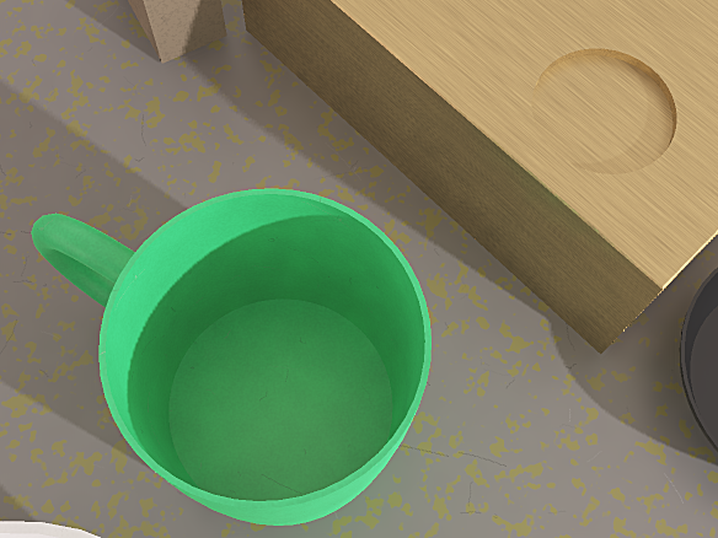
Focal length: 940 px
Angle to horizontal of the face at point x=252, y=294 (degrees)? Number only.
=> 85
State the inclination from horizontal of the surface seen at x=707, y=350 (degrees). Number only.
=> 0
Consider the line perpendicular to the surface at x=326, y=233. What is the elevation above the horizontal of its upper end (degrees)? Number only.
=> 2
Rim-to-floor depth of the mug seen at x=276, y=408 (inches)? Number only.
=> 2.8
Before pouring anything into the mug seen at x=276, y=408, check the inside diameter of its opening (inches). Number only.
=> 3.1
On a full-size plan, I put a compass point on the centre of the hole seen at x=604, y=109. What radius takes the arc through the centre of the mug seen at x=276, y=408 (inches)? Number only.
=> 4.7
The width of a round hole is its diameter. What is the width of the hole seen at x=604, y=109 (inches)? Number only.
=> 1.7
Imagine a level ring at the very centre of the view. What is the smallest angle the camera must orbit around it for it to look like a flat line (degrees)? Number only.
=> 69
